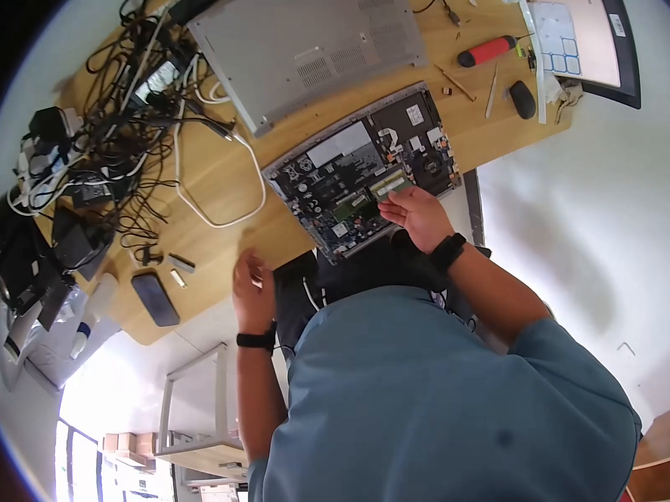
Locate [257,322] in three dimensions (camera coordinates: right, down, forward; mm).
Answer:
(-129, 115, 400)

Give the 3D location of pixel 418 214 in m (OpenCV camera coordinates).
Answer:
(0.133, -0.060, 0.397)

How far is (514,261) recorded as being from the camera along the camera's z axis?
97.0 centimetres

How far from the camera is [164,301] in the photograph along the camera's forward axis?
1.531 ft

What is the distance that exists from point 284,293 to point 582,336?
94.2 centimetres

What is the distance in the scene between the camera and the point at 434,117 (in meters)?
0.40

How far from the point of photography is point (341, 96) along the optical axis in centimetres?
36.7

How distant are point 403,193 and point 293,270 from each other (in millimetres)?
432

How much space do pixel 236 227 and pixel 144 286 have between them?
0.25 m

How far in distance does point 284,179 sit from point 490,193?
1094 millimetres

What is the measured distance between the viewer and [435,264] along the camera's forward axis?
1.288 feet

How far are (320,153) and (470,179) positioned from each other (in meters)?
1.14

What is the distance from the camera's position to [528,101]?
0.40 m

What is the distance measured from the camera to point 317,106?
0.37 m

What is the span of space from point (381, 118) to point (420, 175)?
5.41 inches

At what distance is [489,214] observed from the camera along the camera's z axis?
117.2cm

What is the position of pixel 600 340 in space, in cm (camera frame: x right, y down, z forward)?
(86.3, 29.1, 46.3)

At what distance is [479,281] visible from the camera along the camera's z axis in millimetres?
350
